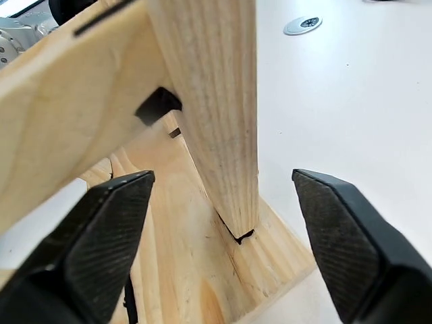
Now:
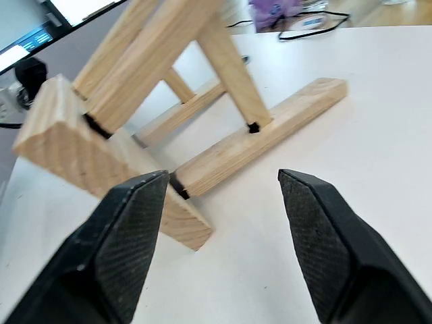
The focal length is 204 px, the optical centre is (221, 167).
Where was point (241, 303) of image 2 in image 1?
out of view
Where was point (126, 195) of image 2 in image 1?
on the gripper
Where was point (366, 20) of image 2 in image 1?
out of view
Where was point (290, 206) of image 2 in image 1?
on the gripper
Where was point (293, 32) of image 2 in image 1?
out of view
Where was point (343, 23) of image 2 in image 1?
out of view
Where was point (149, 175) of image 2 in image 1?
on the gripper
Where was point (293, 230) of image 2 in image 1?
on the gripper
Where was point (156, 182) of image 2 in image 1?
on the gripper
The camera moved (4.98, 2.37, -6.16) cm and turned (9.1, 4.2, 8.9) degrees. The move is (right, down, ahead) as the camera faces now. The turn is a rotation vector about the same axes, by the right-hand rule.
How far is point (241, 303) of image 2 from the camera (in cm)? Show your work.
In image 1: out of view, so can't triangulate
Depth by eye ≈ 13.9 cm
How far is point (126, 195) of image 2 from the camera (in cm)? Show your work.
In image 1: it moves with the camera, so can't triangulate
Depth by eye ≈ 6.7 cm
